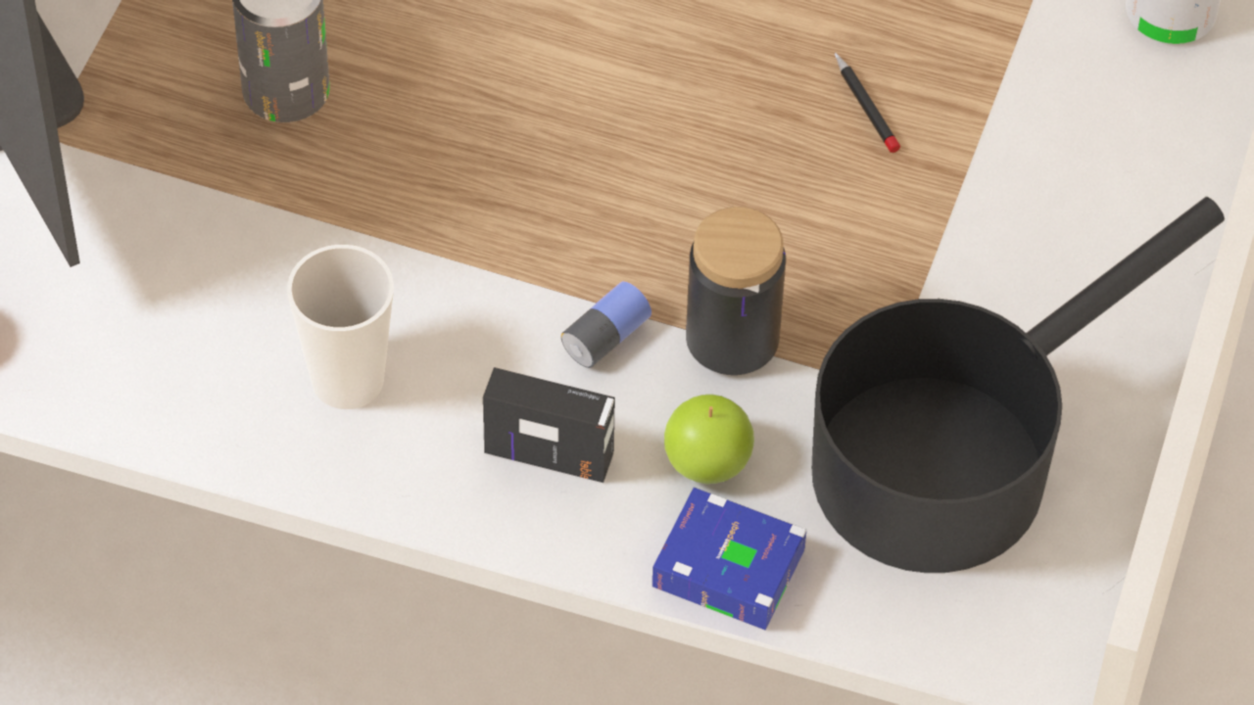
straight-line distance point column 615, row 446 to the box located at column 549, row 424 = 8 cm
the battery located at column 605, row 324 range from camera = 277 cm
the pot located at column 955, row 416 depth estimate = 276 cm
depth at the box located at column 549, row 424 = 269 cm
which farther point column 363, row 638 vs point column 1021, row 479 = point column 363, row 638
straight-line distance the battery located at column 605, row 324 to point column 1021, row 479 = 33 cm
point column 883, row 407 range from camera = 276 cm
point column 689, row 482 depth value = 273 cm
